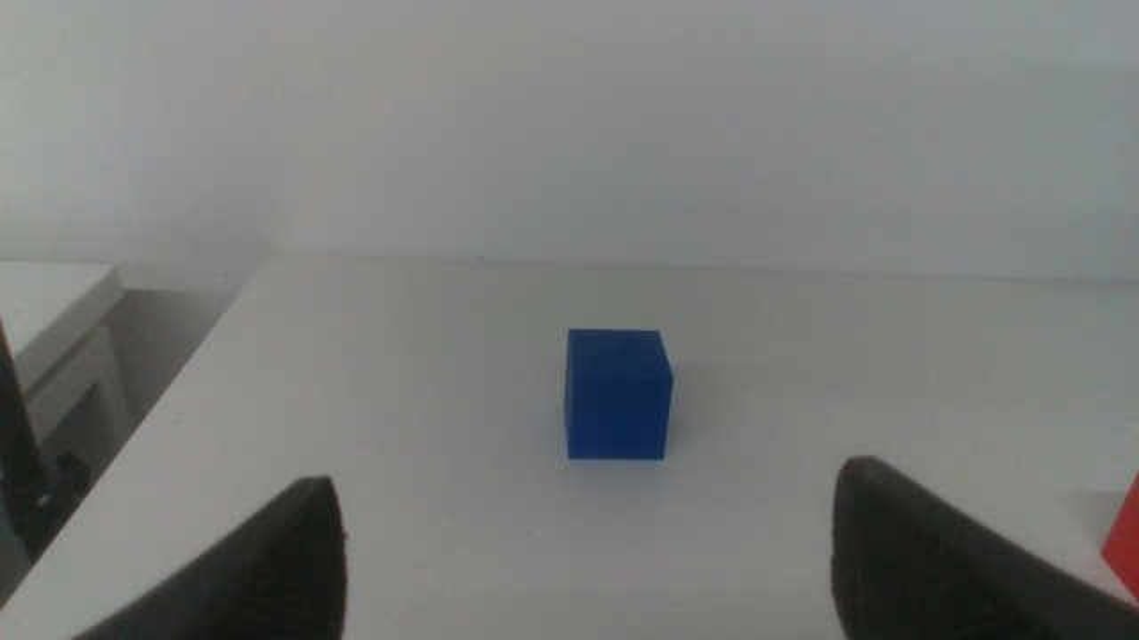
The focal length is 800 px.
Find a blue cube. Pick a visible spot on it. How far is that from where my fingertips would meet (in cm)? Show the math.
Where the fingertips would meet: at (595, 529), depth ≈ 11.9 cm
Blue cube: at (618, 372), depth ≈ 39.0 cm
Ahead = object depth - fingertip depth = 39.0 - 11.9 = 27.1 cm
Right of the fingertips ≈ 2.0 cm
Down from the fingertips ≈ -0.6 cm
Straight-line distance = √(ahead² + right² + down²) = √(27.1² + 2.0² + (-0.6)²) = 27.2 cm
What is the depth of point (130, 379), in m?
0.669
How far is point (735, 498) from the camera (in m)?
0.392
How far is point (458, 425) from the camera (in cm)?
43.4
